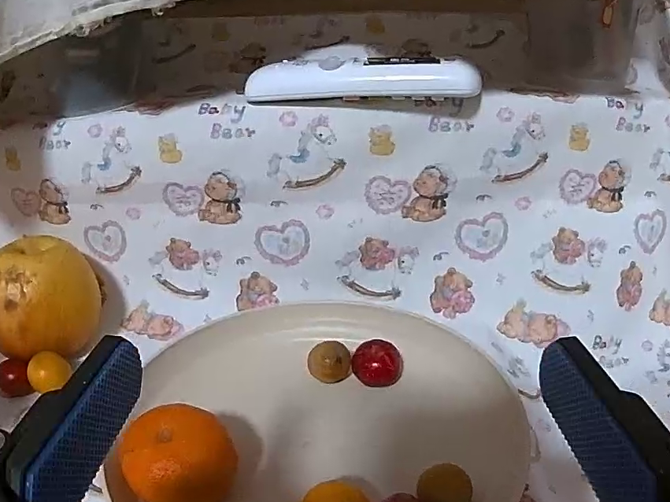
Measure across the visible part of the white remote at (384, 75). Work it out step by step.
Actual size ~ 13.8 cm
Endpoints: (247, 79), (480, 73)
Size in the image = sqrt((480 - 247)**2 + (79 - 73)**2) = 233 px
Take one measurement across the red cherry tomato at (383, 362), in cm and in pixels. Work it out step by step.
Actual size ~ 2.8 cm
Endpoints: (351, 362), (402, 362)
Size in the image = 402 - 351 = 51 px
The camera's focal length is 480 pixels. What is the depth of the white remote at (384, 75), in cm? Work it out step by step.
Distance = focal length * actual size / size in the image = 480 * 13.8 / 233 = 28.4 cm
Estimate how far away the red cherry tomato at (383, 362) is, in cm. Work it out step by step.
Distance = focal length * actual size / size in the image = 480 * 2.8 / 51 = 26.4 cm
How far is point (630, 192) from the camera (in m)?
0.300
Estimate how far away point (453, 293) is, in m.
0.319
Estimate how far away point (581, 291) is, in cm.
29.7
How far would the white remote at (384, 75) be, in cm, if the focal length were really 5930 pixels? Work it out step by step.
Distance = focal length * actual size / size in the image = 5930 * 13.8 / 233 = 351.2 cm
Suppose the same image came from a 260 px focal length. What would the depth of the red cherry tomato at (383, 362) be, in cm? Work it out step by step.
Distance = focal length * actual size / size in the image = 260 * 2.8 / 51 = 14.3 cm
